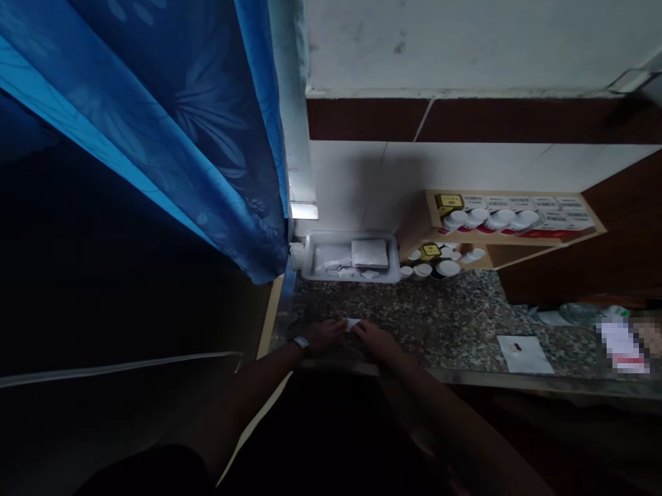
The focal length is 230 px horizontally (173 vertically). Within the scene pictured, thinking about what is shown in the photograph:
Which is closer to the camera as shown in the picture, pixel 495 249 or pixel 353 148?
pixel 353 148

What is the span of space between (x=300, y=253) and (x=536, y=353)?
2.232 ft

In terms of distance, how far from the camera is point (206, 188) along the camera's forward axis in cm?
39.0

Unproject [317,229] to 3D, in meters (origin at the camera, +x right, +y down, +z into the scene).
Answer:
(-0.041, -0.073, 0.685)

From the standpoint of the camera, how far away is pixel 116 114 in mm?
229

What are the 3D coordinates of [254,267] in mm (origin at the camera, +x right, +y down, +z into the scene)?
(-254, 84, 748)

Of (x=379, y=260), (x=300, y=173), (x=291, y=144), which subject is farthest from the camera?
(x=379, y=260)

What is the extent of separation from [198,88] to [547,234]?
0.63 meters

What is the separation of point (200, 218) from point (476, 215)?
529 millimetres

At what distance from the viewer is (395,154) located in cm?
38.3

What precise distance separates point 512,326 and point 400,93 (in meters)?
0.74

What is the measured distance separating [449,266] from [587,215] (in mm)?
276

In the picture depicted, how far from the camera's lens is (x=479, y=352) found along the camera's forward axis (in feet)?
1.93

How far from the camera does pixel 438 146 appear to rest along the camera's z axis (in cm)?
36.7

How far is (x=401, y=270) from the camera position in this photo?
619mm

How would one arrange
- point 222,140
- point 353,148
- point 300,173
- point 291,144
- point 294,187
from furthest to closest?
1. point 294,187
2. point 300,173
3. point 291,144
4. point 353,148
5. point 222,140

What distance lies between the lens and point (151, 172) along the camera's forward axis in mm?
312

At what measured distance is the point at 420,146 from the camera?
0.37m

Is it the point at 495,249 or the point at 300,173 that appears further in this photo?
the point at 495,249

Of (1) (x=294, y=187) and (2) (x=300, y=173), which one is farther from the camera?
(1) (x=294, y=187)

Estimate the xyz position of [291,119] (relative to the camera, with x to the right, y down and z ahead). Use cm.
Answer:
(-7.2, -31.0, 39.9)

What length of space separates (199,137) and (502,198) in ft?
1.73

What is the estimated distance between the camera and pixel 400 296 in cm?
65.4
